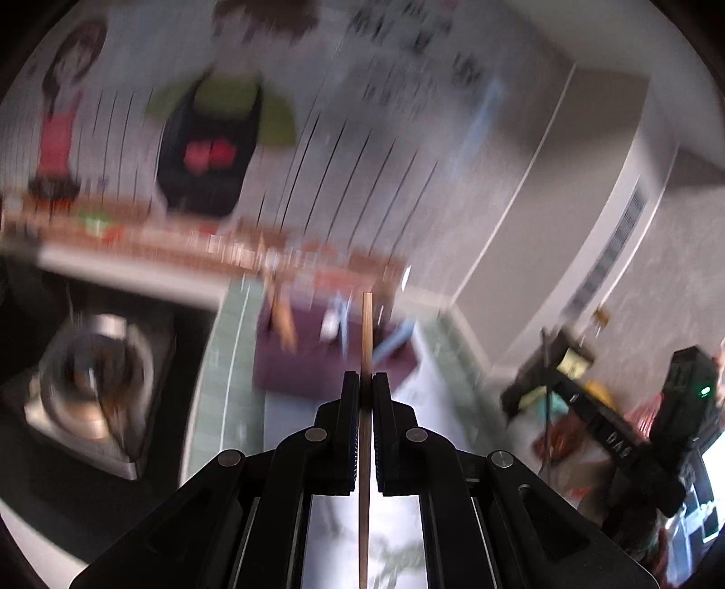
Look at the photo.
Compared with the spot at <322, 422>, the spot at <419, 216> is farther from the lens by 15.0 in.
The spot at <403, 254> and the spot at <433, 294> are 5.1 in apart.
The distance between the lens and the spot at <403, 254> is 20.2 in.
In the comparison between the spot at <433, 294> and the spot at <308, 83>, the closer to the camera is the spot at <308, 83>.
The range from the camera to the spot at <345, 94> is 12.5 in.
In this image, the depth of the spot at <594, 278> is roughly 14.5 in.
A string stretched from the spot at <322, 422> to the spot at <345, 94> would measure 16.4 in.
